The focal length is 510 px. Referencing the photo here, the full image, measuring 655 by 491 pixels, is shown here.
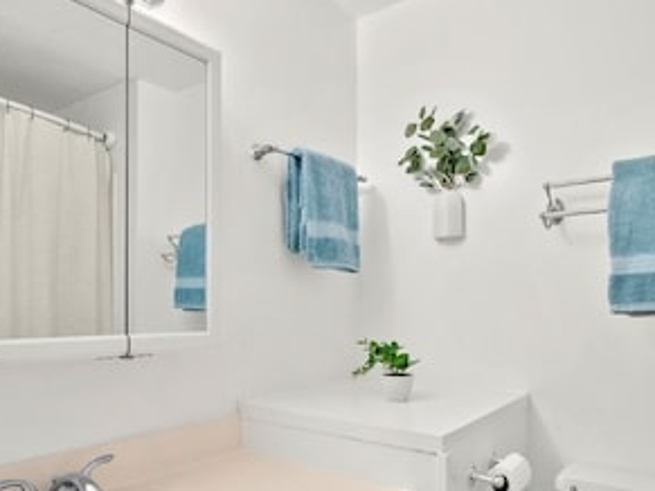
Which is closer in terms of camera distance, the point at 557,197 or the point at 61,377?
the point at 61,377

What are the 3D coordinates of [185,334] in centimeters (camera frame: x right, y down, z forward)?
(-35, 23, 122)

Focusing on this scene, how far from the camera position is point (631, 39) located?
61.9 inches

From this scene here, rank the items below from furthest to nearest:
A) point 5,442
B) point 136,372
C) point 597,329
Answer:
point 597,329
point 136,372
point 5,442

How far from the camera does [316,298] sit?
176cm

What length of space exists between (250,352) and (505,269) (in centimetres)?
87

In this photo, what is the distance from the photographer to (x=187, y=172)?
131 centimetres

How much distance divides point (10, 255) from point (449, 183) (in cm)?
133

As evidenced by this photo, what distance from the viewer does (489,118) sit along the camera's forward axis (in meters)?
1.78

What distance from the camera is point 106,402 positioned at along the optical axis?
3.68 ft

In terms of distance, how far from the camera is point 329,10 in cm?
202

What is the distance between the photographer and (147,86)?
1.24 m

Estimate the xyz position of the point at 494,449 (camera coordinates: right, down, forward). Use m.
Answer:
(0.45, 0.56, 1.30)

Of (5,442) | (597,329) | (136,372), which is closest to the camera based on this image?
(5,442)

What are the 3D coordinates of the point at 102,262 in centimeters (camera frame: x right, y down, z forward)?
(-48, 5, 110)

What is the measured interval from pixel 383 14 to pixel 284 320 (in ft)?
4.12

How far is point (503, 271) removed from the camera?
5.48 feet

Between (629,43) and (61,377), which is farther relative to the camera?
(629,43)

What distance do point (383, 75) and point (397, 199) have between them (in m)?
0.49

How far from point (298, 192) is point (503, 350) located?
2.75 feet

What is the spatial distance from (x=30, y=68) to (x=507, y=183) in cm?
135

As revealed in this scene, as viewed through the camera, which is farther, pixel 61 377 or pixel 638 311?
pixel 638 311

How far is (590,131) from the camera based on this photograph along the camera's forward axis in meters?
1.59
